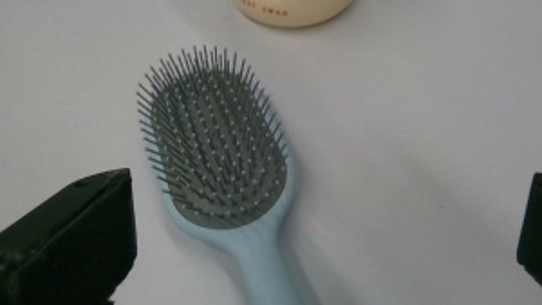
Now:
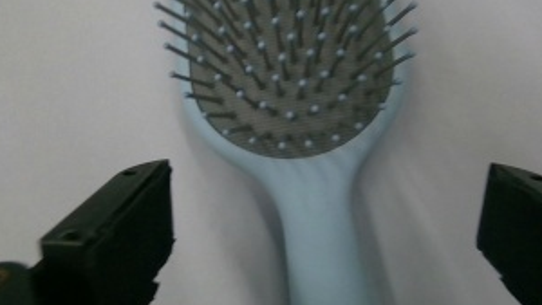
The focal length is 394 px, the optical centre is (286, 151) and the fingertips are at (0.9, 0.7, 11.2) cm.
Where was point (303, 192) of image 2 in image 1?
[248, 246]
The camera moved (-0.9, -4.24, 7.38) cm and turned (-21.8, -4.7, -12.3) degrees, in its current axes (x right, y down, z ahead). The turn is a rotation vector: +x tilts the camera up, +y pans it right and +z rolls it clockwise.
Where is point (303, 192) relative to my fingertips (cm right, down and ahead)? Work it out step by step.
Match in image 1: (248, 246)
Lens distortion: small
With the camera's turn undone = (248, 246) rotated by (21.8, 4.7, 12.3) degrees = (278, 88)
Disparity in y = 88 - 192 = -104 px
Pixels from centre = 88 - 151 = -63 px
Depth = (focal length · move down - pixels from centre · move ahead) / disparity = (394 · (-4.24) - (-63) · 7.38) / (-104) = (-1670.56 - (-464.94)) / (-104) = -1205.62 / (-104) = 11.6 cm
Right of the camera = (x - centre x) · depth / focal length = (303 - 286) · 11.6 / 394 = 0.5 cm
Down from the camera = (y - centre y) · depth / focal length = (192 - 151) · 11.6 / 394 = 1.2 cm
From the fingertips = (right, down, depth) - fingertips = (0.5, 1.2, 11.6) - (0.9, 0.7, 11.2) = (-0.4, 0.5, 0.4) cm
Between the fingers? yes
